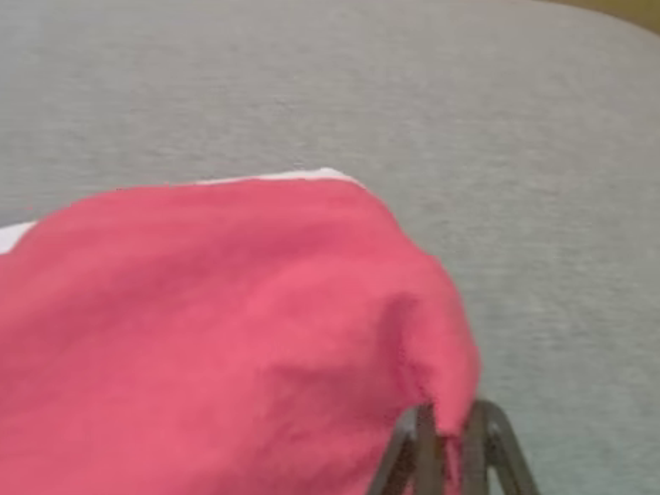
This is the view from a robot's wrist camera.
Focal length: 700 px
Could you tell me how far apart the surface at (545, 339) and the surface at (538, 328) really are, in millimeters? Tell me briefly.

The estimated distance from the surface at (538, 328) to the surface at (545, 339) is 4 mm.

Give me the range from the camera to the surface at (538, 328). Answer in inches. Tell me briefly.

The surface at (538, 328) sits 7.7 in from the camera.

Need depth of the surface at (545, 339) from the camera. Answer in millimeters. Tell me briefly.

The camera is separated from the surface at (545, 339) by 191 mm.

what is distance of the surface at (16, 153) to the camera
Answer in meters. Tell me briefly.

The distance between the lens and the surface at (16, 153) is 0.239 m.

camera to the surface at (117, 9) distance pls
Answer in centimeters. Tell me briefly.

The range from the camera to the surface at (117, 9) is 31.2 cm.

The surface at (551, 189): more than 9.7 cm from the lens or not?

yes

